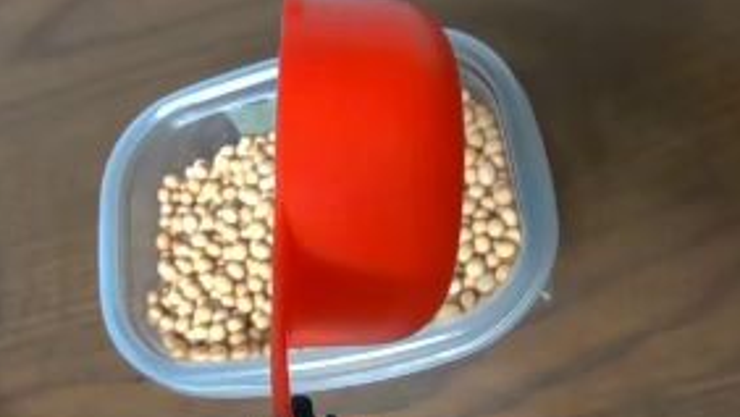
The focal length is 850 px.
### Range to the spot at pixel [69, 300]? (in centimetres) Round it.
Approximately 39 centimetres.

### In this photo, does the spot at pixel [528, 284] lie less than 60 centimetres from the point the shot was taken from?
Yes.

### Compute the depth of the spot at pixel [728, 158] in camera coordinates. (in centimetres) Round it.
Approximately 33 centimetres.

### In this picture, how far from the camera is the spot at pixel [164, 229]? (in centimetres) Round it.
Approximately 33 centimetres.

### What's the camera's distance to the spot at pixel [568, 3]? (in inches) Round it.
Approximately 15 inches.

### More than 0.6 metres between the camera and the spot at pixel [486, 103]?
No.

